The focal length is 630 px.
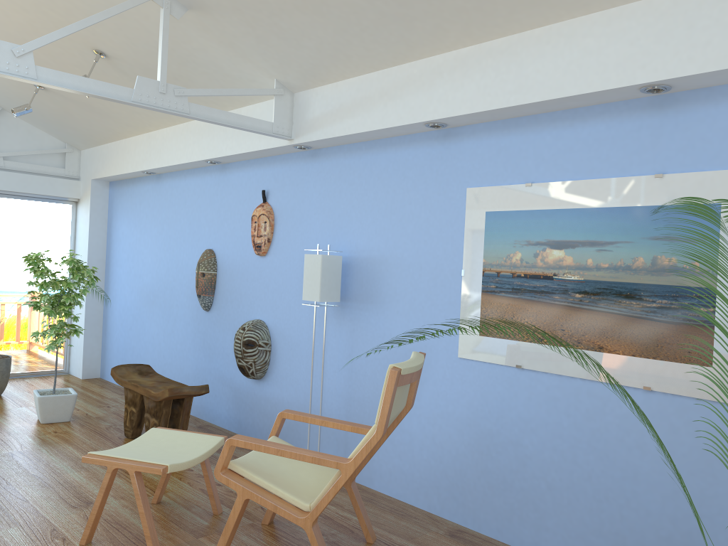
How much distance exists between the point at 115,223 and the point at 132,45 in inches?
115

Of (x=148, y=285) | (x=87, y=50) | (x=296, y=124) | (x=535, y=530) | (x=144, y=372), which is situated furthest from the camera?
(x=148, y=285)

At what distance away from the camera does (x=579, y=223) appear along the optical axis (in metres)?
3.00

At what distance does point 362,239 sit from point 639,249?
1.78 m

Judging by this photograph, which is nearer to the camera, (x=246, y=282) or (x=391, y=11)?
(x=391, y=11)

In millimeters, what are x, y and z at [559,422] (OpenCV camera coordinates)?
(946, 723, 3046)

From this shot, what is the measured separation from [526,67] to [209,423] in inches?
152

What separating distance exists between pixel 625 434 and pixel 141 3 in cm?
339

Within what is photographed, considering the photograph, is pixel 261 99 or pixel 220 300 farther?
pixel 220 300

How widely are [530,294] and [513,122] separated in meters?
0.90

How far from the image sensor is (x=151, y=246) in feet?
20.5

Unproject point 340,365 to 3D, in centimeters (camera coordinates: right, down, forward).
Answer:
(-15, 62, 419)

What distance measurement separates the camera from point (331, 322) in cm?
427

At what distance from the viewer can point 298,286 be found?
14.9 ft

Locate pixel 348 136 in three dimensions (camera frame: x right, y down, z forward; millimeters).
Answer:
(-96, -859, 3977)

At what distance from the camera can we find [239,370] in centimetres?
482

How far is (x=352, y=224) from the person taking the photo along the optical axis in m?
4.15

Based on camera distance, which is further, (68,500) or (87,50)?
(87,50)

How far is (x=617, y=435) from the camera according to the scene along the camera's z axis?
2843 millimetres

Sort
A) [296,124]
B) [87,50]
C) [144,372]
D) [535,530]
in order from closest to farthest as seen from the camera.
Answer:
[535,530], [296,124], [87,50], [144,372]

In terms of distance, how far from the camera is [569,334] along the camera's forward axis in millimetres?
3019

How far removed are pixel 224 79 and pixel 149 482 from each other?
273cm

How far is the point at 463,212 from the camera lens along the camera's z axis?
11.5ft
